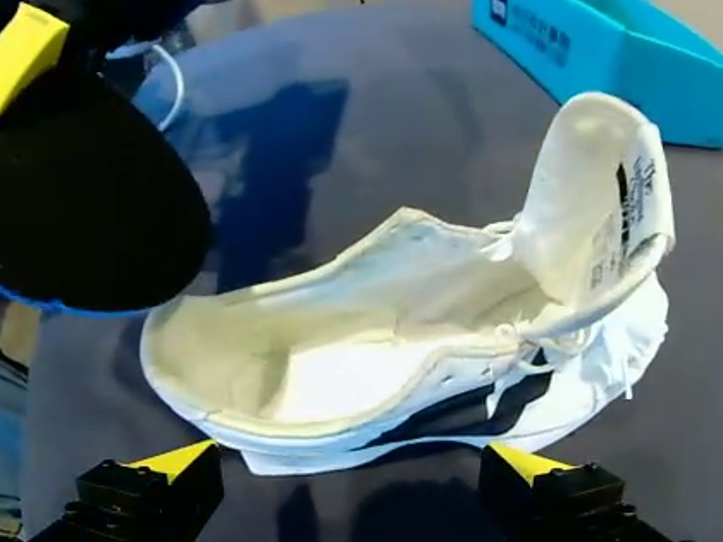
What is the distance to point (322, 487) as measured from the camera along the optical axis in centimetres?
18.4

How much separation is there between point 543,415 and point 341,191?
235 millimetres

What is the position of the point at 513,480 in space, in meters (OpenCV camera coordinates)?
(0.042, 0.055, 0.079)

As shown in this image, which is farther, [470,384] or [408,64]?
[408,64]

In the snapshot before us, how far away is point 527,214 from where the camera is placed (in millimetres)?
131

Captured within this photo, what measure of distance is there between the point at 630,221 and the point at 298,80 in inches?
18.69

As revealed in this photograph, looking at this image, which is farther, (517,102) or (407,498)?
(517,102)

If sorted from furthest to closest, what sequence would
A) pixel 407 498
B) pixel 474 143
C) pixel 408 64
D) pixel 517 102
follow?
pixel 408 64
pixel 517 102
pixel 474 143
pixel 407 498

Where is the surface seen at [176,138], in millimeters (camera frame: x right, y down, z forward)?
(-245, -186, 421)

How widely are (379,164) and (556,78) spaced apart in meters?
0.259

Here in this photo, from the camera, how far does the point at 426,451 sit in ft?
0.621

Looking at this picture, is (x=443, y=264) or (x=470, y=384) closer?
(x=470, y=384)

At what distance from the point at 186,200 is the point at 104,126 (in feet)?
0.140

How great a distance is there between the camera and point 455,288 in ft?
0.545

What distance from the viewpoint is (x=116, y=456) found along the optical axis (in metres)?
0.201

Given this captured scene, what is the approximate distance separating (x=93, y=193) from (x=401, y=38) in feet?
1.853

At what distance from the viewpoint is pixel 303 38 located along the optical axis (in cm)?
55.6

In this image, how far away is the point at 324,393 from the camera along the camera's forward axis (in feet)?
0.584

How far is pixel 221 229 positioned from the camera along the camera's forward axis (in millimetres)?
307

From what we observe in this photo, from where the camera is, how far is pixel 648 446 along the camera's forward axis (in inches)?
6.44

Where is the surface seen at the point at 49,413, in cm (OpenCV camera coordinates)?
(-29.6, 12.3, 22.6)

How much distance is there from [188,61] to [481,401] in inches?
31.91

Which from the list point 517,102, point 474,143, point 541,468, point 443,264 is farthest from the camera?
point 517,102
